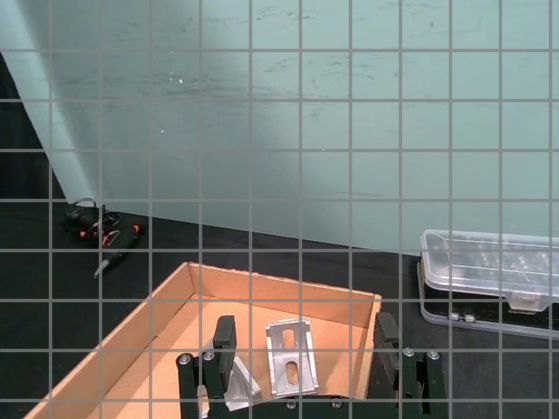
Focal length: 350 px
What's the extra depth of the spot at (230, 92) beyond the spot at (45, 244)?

0.210 m

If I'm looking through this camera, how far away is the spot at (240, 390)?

0.251 m

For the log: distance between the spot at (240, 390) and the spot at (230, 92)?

0.595 m

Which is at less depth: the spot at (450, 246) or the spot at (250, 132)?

the spot at (450, 246)

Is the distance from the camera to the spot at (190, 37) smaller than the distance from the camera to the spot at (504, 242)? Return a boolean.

false

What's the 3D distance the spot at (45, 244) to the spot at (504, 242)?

0.586 m

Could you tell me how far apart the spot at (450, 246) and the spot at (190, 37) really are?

0.629 m

